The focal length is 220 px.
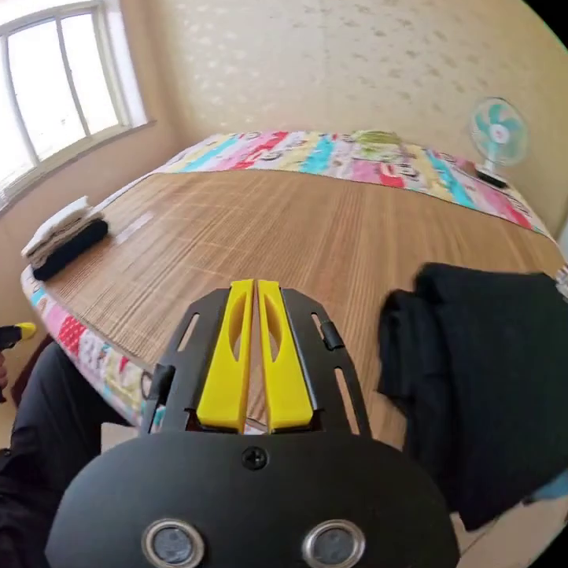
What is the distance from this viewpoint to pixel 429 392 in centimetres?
24.4

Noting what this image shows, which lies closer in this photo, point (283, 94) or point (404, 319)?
point (404, 319)

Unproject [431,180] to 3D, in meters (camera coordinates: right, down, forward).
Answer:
(0.814, -0.548, 0.987)

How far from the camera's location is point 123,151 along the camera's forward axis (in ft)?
4.572

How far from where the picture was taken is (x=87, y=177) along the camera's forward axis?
1.172 meters

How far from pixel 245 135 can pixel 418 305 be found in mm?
1964

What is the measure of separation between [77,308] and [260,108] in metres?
1.984

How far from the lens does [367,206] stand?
772 mm

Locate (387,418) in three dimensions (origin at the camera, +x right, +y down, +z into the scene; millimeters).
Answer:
(184, 224, 316)

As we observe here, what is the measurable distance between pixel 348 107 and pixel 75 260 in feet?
6.648

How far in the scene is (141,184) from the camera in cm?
111.9

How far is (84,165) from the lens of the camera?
1.119 meters

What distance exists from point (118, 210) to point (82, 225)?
11.05 inches

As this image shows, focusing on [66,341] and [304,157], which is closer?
[66,341]

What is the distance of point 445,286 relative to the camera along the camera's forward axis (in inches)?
10.54

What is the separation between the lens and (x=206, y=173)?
1.093 metres

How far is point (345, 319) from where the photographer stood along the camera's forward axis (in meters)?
0.454

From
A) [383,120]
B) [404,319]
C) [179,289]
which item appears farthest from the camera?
[383,120]

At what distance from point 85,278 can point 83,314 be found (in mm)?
200

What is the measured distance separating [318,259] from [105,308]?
605mm

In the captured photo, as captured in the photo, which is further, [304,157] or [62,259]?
[304,157]

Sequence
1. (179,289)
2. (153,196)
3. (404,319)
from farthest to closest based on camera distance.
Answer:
1. (153,196)
2. (179,289)
3. (404,319)

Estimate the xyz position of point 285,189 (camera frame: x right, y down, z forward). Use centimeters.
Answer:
(1.3, -39.3, 87.2)
